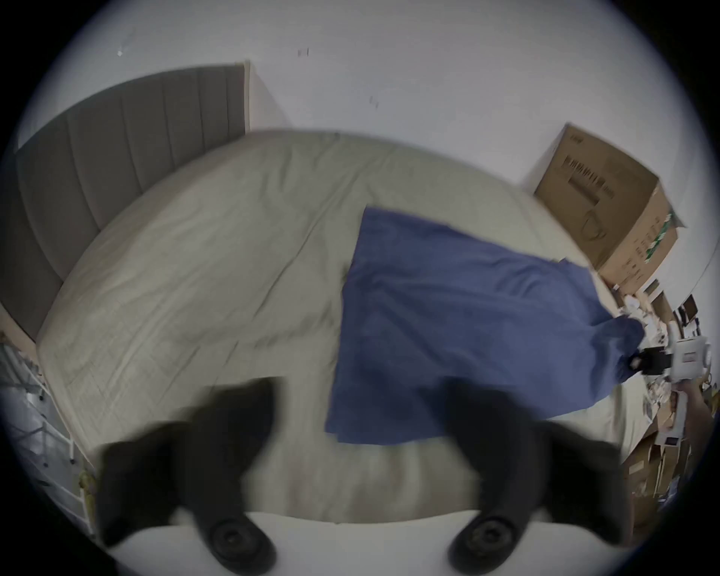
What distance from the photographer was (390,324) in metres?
0.20

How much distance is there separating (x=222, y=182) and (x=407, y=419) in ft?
1.67

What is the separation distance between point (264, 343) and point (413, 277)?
0.18m

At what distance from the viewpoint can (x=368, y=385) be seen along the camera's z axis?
0.532ft

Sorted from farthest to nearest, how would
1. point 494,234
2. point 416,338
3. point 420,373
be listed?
1. point 494,234
2. point 416,338
3. point 420,373

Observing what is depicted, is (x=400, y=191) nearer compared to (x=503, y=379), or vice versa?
(x=503, y=379)

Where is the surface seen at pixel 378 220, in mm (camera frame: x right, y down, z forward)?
(27, -105, 314)

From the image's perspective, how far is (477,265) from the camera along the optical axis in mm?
287

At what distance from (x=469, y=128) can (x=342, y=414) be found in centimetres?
108.8

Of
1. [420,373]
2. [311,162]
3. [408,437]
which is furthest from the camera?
[311,162]

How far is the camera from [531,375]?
183 millimetres

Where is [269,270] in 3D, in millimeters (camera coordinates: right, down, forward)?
(-102, -21, 224)

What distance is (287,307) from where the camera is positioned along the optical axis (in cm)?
19.8

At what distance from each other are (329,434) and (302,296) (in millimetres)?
131

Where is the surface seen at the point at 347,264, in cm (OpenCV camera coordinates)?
(-1.4, -2.8, 24.7)

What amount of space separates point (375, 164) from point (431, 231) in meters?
0.30

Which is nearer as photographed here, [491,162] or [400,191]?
[400,191]

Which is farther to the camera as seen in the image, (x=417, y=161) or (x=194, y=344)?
(x=417, y=161)

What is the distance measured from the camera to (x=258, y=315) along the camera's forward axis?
0.617ft

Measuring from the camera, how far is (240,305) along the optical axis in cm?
19.1

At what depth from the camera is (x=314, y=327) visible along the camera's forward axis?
0.19 metres

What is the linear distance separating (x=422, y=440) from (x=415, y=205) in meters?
0.37

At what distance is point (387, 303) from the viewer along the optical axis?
21.9cm
